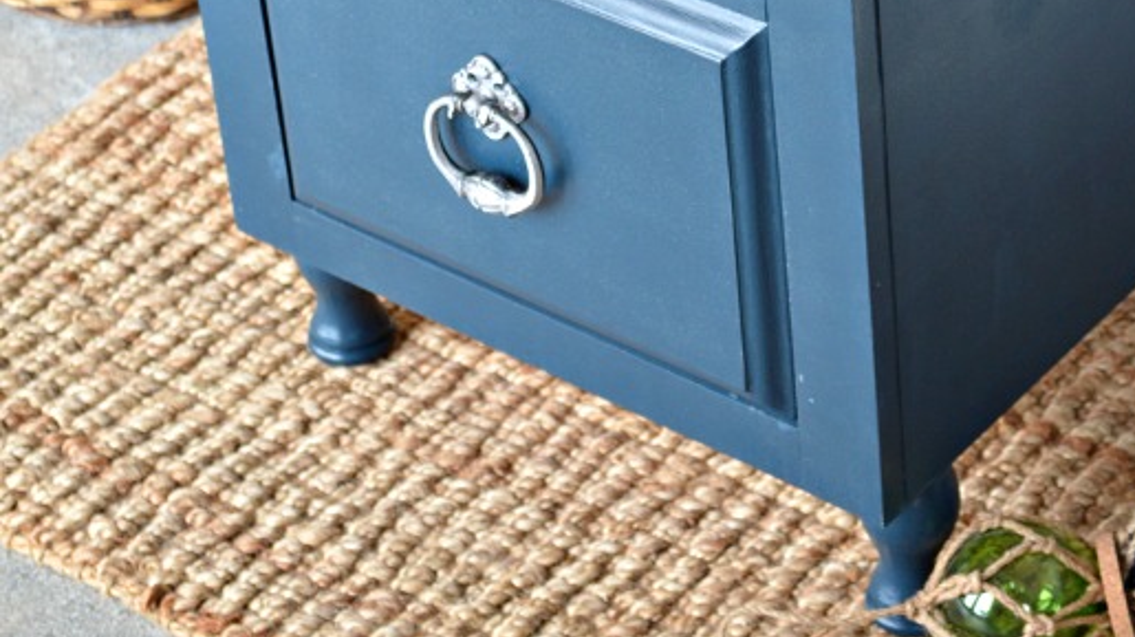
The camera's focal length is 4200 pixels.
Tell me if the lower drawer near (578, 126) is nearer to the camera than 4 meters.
yes

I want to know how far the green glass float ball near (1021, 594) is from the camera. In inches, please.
79 inches from the camera.

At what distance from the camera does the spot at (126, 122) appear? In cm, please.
The spot at (126, 122) sits about 253 centimeters away.

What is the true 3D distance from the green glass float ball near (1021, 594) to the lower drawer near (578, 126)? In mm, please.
I'd say 307 millimeters.

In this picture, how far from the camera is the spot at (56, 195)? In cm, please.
About 248 centimeters.

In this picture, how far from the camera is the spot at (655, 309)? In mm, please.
Depth: 2036 millimeters.

